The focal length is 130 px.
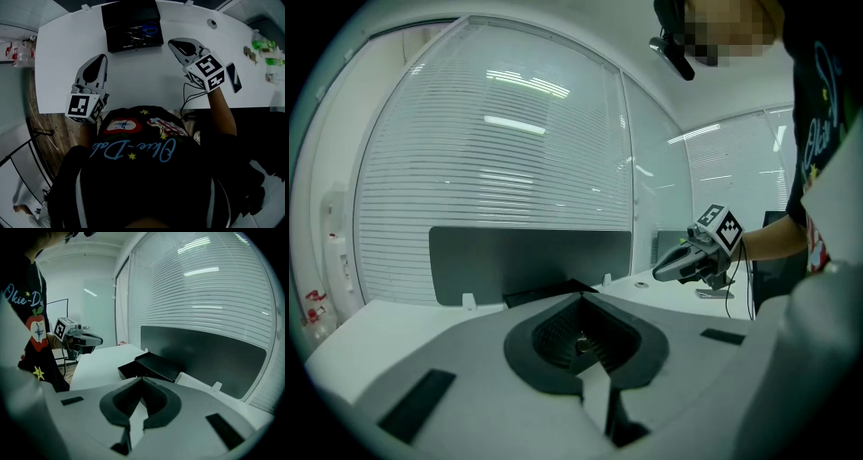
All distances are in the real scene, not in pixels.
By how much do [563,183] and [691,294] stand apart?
2.343ft

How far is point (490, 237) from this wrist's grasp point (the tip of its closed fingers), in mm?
359

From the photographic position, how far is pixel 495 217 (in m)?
0.389

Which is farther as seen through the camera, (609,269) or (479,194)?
(609,269)

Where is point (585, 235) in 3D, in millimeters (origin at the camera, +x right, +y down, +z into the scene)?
(28, 34, 524)

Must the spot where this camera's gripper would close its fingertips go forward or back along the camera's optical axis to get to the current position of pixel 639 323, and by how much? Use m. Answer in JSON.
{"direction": "back", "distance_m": 0.051}

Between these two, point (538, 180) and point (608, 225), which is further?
point (608, 225)

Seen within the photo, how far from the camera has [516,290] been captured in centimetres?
39.6

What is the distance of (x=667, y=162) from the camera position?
1.019 metres

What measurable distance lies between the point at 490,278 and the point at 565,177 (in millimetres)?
443

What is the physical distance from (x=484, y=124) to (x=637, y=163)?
81.1cm

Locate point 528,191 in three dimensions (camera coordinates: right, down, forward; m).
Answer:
(-0.170, -0.125, 0.445)

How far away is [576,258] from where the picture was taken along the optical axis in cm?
50.6

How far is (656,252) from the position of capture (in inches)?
33.61

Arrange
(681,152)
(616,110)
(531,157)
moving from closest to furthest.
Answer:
1. (531,157)
2. (616,110)
3. (681,152)

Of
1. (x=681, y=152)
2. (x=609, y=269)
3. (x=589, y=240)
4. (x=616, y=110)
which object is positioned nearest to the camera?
(x=589, y=240)

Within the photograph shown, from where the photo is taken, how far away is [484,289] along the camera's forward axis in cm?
34.2

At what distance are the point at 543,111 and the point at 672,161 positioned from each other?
1.242m

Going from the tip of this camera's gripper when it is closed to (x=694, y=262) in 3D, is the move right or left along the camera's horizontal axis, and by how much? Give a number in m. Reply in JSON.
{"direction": "right", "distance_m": 0.199}

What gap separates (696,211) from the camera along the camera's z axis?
136.8 cm

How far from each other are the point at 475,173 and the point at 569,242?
1.289 feet

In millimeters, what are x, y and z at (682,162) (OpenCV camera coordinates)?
(1201, -750, 1249)

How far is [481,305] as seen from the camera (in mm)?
336

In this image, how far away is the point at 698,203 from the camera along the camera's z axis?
1350 millimetres

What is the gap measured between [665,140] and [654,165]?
0.474 metres

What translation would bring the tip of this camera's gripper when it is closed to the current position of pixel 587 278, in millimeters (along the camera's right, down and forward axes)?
(33, 158, 430)

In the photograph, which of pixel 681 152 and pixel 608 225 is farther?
pixel 681 152
